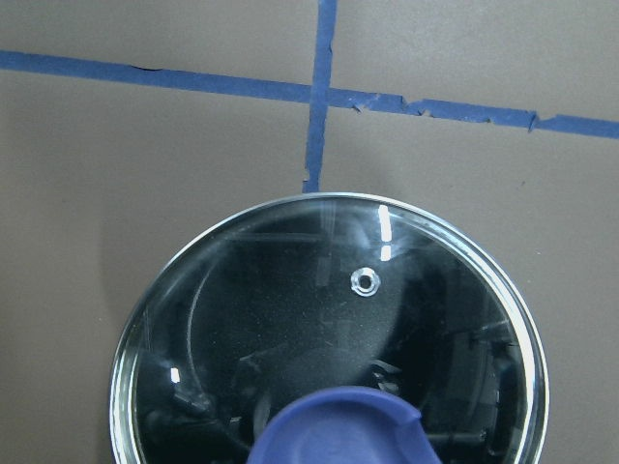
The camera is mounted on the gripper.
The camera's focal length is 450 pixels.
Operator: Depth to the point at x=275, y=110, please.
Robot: 9.9 inches
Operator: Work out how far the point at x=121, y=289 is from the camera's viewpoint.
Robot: 10.1 inches
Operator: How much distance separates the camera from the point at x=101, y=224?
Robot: 10.0 inches
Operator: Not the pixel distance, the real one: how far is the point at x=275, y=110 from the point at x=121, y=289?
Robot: 5.3 inches
